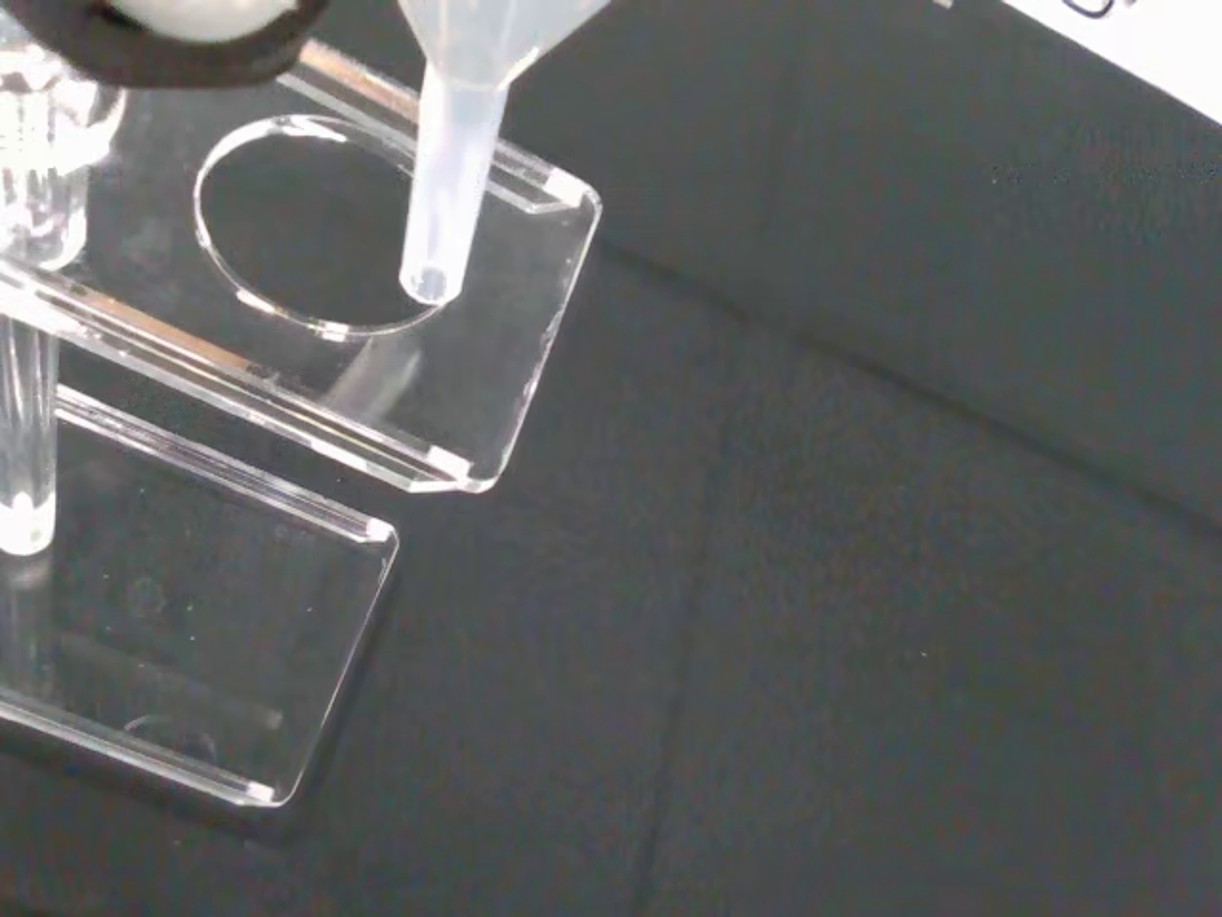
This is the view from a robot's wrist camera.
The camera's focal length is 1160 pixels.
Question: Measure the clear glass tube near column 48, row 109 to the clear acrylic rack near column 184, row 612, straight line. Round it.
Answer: 19 centimetres or so.

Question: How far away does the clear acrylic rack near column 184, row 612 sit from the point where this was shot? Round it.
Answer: 35 centimetres.

